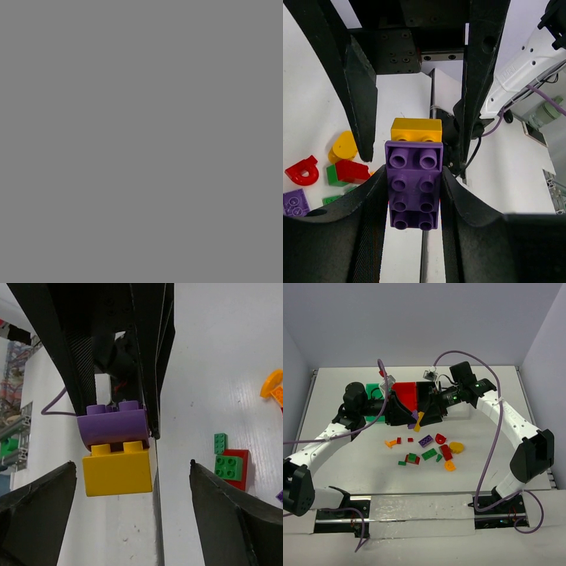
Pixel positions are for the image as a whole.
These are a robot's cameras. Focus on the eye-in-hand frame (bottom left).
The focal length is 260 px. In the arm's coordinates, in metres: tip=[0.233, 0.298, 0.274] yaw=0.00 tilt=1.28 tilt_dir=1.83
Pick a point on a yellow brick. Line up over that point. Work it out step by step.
Yellow brick: pixel (118, 471)
Going straight down, the gripper lands at: (265, 497)
Error right in the picture: about 0.017 m (measured parallel to the ground, though from here the point appears left of the landing spot)
Error up in the picture: about -0.007 m (measured parallel to the ground, though from here the point appears above the landing spot)
Picture right, in the arm's axes = (cos(yaw), sin(yaw)) = (cos(0.00), sin(0.00)) = (1.000, 0.000)
Picture up, in the arm's axes = (-sin(yaw), cos(yaw)) = (0.000, 1.000)
Move = error right * picture right + error up * picture up = 0.017 * (1.000, 0.000) + (-0.007) * (0.000, 1.000) = (0.017, -0.007) m
New position = tip + move = (0.233, 0.298) + (0.017, -0.007) = (0.250, 0.291) m
Distance to move = sqrt(0.017^2 + (-0.007)^2) = 0.018 m
Already lined up (within 0.02 m)? 0.018 < 0.02, so yes
